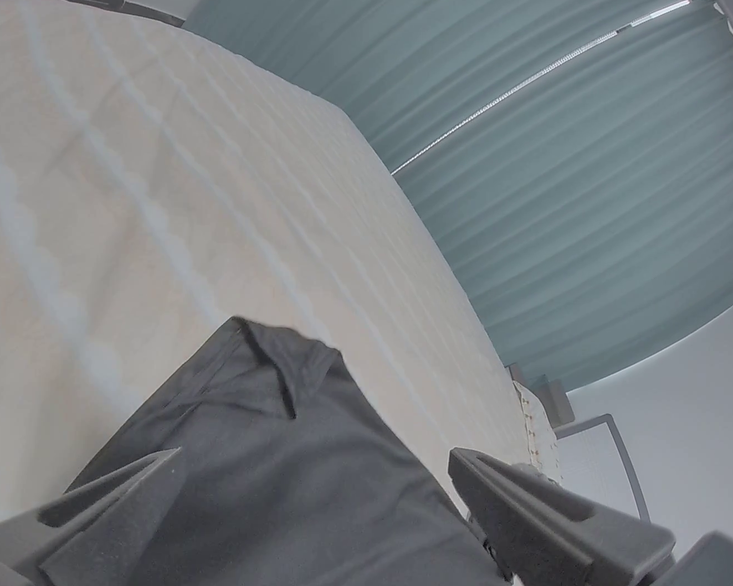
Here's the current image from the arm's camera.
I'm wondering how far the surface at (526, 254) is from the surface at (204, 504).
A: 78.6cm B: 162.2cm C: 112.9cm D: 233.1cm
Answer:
B
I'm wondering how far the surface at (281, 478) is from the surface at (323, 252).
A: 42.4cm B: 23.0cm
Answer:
B
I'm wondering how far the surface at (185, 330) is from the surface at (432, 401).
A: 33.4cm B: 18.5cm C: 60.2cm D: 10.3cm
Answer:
A
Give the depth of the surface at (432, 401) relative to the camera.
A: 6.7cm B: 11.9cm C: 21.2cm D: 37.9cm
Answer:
D
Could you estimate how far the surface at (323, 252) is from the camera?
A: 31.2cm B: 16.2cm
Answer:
A
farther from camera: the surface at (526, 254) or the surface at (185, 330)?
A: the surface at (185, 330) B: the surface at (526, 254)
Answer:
B
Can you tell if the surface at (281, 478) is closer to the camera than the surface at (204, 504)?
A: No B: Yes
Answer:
A
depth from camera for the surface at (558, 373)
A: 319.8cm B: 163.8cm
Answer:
B
